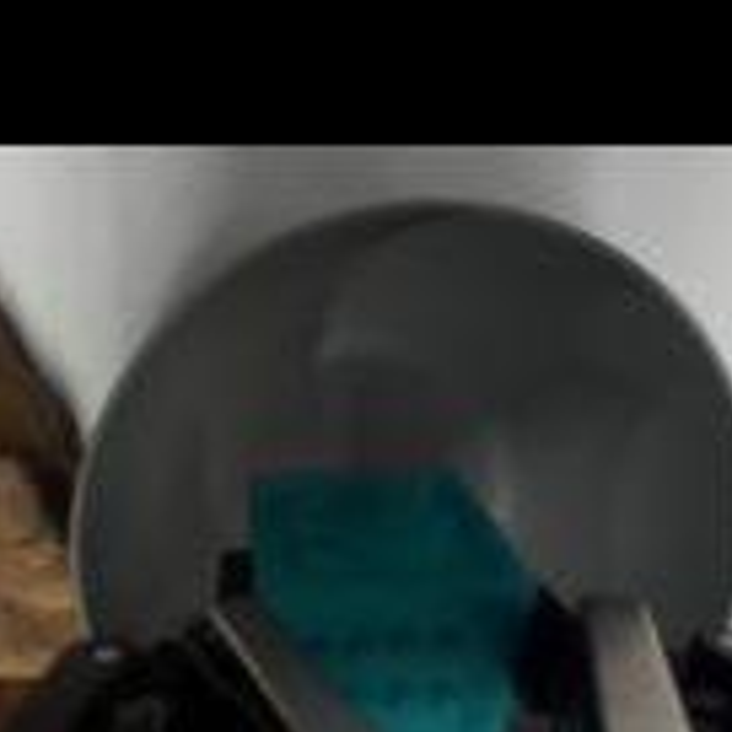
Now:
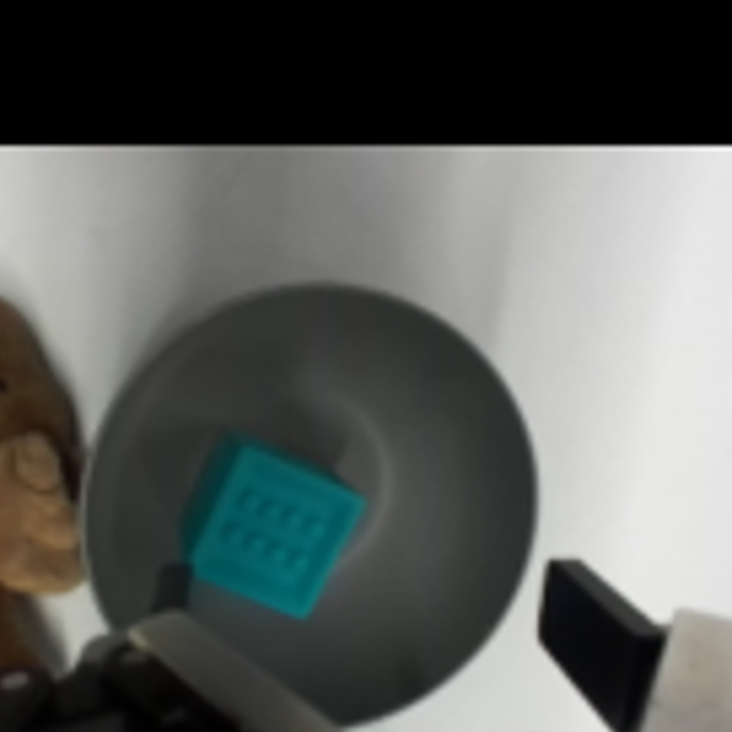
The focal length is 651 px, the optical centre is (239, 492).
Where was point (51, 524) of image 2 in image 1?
[39, 580]
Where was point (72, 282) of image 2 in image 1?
[53, 240]
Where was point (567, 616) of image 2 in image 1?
on the gripper
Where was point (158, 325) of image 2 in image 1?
[174, 290]
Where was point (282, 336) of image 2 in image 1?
[347, 290]
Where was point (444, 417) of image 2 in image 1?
[593, 390]
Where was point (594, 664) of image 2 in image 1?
on the gripper
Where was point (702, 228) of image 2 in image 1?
out of view
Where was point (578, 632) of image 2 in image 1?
on the gripper
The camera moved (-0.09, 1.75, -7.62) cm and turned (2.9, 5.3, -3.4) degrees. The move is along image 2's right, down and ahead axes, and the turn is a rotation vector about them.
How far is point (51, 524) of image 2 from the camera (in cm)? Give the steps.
In image 1: (39, 580)
Lens distortion: small
Corrected for the turn = (39, 580) rotated by (-2.9, -5.3, 3.4) degrees = (-37, 603)
Shift in x = -37 - 51 = -88 px
Pixels from centre = -37 - 239 = -276 px
Depth = (focal length * move right - pixels from centre * move ahead) / shift = (651 * (-0.09) - (-276) * (-7.62)) / (-88) = (-58.59 - 2103.12) / (-88) = -2161.71 / (-88) = 24.6 cm
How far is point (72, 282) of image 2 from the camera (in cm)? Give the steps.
In image 1: (53, 240)
Lens distortion: small
Corrected for the turn = (53, 240) rotated by (-2.9, -5.3, 3.4) degrees = (5, 258)
Shift in x = 5 - 72 = -67 px
Pixels from centre = 5 - 239 = -234 px
Depth = (focal length * move right - pixels from centre * move ahead) / shift = (651 * (-0.09) - (-234) * (-7.62)) / (-67) = (-58.59 - 1783.08) / (-67) = -1841.67 / (-67) = 27.5 cm
